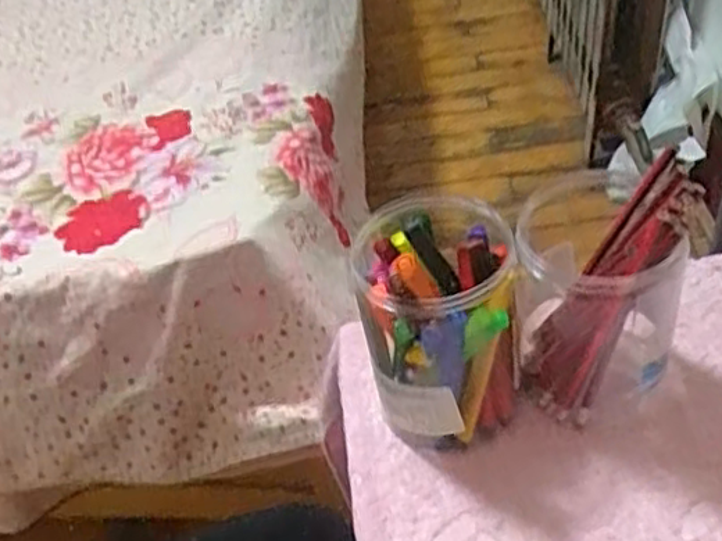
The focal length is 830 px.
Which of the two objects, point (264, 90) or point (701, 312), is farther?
point (264, 90)

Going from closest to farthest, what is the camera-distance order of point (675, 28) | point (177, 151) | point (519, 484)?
point (519, 484) → point (177, 151) → point (675, 28)

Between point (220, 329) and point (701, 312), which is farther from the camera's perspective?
point (220, 329)

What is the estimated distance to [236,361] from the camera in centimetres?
87.1

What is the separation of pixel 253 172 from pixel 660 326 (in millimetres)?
539

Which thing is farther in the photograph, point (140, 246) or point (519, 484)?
point (140, 246)

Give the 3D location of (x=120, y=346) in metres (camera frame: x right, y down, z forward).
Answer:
(-0.239, 0.075, 0.835)

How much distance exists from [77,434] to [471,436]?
1.626ft

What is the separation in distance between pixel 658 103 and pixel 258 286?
0.953 metres

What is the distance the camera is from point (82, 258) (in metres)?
0.850

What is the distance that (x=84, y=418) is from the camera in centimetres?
86.9

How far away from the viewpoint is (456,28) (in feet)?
6.506

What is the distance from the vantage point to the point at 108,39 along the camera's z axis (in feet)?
4.515

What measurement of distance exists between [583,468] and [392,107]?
1.393 m

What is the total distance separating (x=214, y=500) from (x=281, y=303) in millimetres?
386

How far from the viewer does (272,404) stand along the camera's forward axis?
877 millimetres

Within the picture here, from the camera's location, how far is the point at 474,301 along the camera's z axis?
1.592 feet

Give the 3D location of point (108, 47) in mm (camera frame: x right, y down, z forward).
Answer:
(-409, -362, 1366)

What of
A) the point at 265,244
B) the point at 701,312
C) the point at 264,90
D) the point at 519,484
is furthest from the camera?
the point at 264,90

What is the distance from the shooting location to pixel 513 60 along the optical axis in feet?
6.444

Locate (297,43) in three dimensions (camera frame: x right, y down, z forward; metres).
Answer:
(-0.091, -0.328, 1.208)

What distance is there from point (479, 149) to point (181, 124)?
2.900ft

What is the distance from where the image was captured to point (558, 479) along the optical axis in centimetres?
53.9
